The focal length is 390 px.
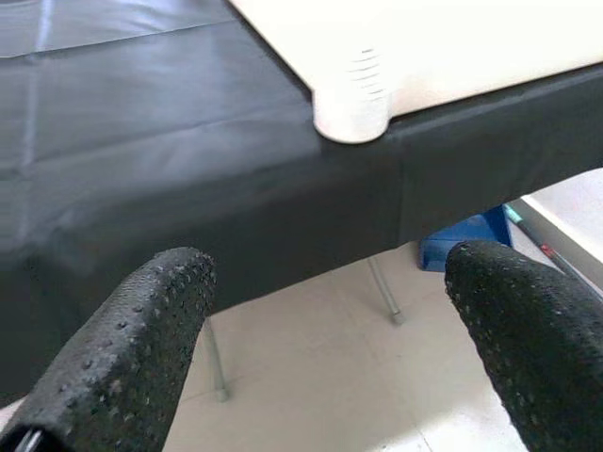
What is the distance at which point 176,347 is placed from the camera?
0.07m

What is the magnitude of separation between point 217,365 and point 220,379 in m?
0.03

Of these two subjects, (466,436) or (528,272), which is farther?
(466,436)

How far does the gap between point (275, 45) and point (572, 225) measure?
100.5 cm

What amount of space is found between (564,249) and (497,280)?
115.1 centimetres

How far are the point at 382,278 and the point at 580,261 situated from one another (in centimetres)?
52.8

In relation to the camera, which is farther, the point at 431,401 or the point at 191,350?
the point at 431,401

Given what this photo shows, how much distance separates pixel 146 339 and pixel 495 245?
8.0 cm

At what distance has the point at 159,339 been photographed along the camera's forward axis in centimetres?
6.7

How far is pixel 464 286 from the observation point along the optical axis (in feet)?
0.30

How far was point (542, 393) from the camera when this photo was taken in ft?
0.21

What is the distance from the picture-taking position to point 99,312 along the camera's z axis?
0.216 ft

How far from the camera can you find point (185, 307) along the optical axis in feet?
0.26

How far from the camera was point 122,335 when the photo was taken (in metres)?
0.06

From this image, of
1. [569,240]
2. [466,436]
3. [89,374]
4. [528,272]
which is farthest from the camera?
[569,240]

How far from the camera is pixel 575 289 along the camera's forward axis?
0.225 ft

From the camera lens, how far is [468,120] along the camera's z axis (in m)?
0.27

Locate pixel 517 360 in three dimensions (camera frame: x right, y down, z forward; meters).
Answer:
(0.040, 0.026, 0.071)

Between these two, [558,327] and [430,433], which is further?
[430,433]

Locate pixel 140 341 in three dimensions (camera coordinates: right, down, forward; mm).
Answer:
(-27, 19, 62)

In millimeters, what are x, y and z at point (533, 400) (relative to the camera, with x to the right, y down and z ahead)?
(40, 31, 66)

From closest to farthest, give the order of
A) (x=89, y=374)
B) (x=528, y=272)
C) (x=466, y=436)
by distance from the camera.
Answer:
(x=89, y=374)
(x=528, y=272)
(x=466, y=436)
